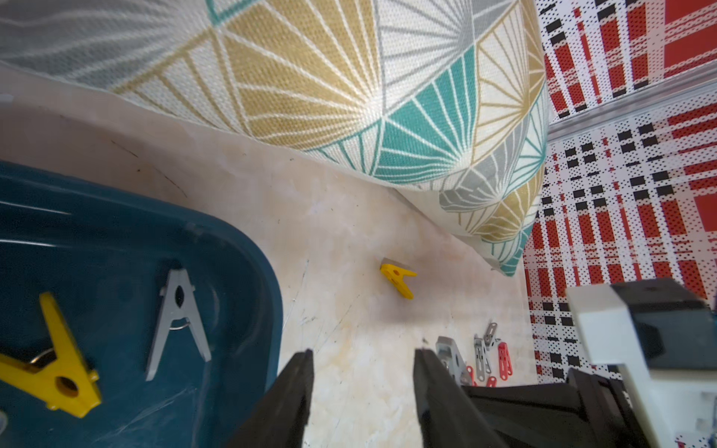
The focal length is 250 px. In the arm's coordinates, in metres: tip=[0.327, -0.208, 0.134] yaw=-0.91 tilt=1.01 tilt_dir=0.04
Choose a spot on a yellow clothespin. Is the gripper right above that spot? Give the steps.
Yellow clothespin: at (68, 381)
Going straight down, the gripper lands at: (246, 335)
Gap right in the image ≈ -0.081 m
Gap up in the image ≈ -0.012 m
Image right, in the arm's axes = (cos(yaw), sin(yaw)) = (cos(-0.91), sin(-0.91)) = (0.614, -0.790)
Image up, in the arm's axes = (-sin(yaw), cos(yaw)) = (0.790, 0.614)
Move = gap right × image right + gap up × image up = -0.081 × (0.614, -0.790) + (-0.012) × (0.790, 0.614) = (-0.059, 0.057) m
New position = tip + move = (0.327, -0.208) + (-0.059, 0.057) = (0.268, -0.151) m
Length of the move = √((-0.059)² + 0.057²) = 0.082 m
Lined up (within 0.02 m)? 0.082 ≥ 0.02, so no
